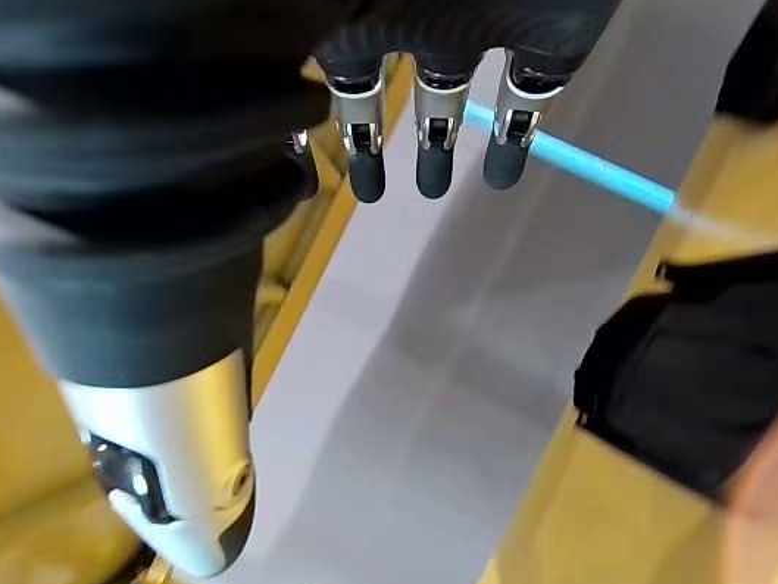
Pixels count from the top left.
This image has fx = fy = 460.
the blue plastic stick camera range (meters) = 0.708
